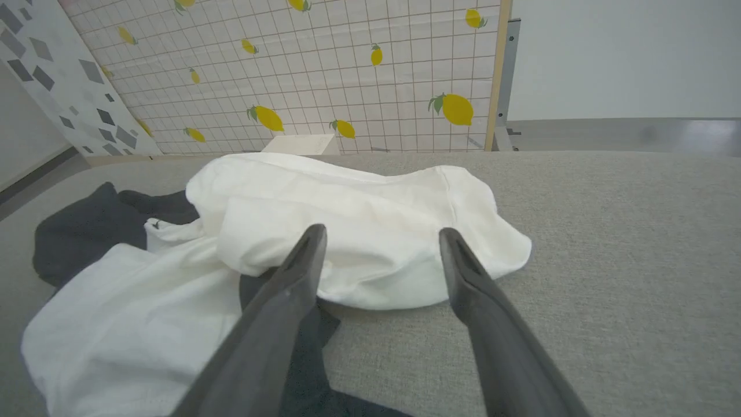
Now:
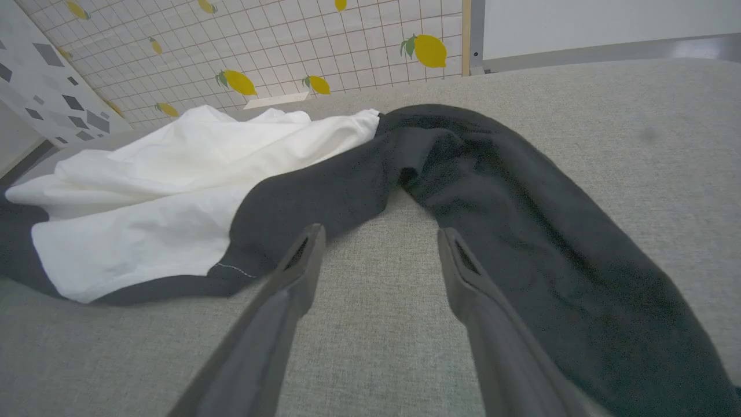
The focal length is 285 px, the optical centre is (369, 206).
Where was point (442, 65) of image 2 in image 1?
[468, 123]
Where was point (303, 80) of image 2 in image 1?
[331, 123]
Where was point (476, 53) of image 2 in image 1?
[500, 114]
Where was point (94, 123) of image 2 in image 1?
[122, 138]
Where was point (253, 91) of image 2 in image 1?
[281, 128]
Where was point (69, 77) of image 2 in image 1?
[107, 94]
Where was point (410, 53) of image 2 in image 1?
[437, 109]
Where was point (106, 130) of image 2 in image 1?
[133, 145]
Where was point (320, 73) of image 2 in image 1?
[348, 118]
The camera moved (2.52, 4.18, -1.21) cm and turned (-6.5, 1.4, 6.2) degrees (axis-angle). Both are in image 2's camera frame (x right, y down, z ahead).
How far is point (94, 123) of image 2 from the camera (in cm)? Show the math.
Same point in image 1: (122, 138)
Lens distortion: too large to triangulate
Depth ≈ 112.0 cm
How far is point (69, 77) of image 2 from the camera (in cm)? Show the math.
Same point in image 1: (107, 94)
Lens distortion: too large to triangulate
Depth ≈ 95.8 cm
